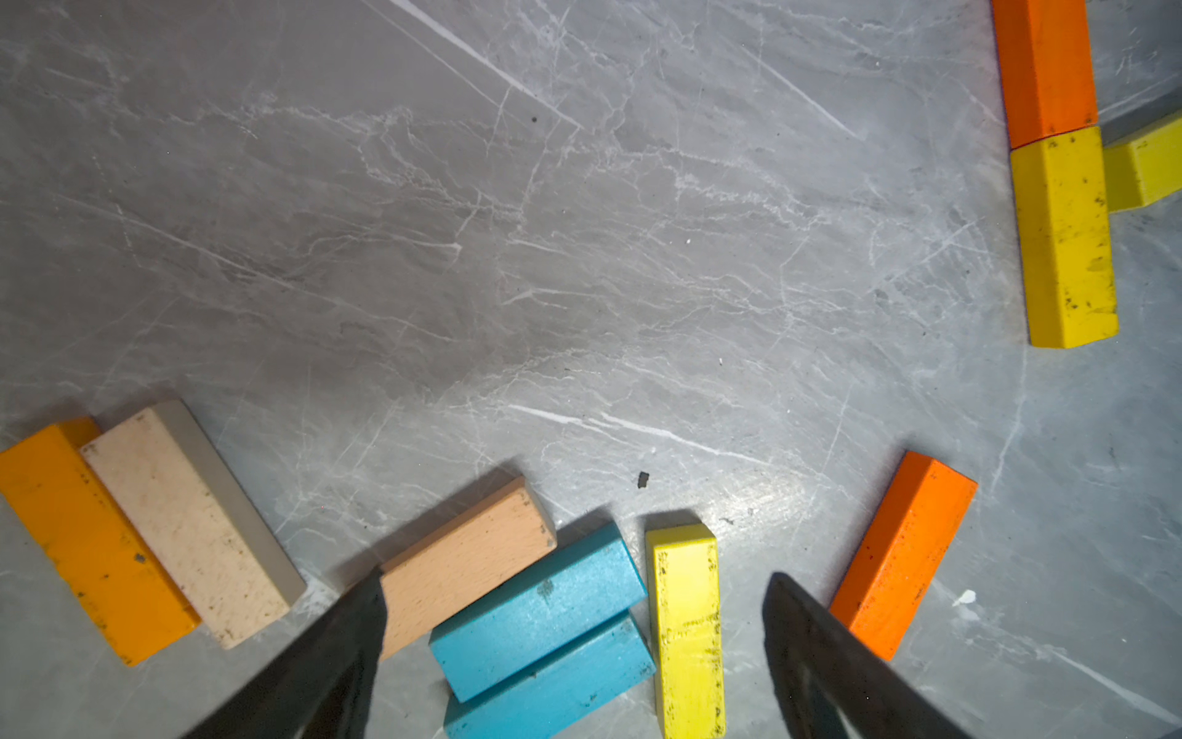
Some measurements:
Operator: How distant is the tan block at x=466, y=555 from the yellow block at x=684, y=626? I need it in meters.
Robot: Roughly 0.100 metres
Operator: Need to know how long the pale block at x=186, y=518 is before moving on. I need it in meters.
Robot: Roughly 0.089 metres
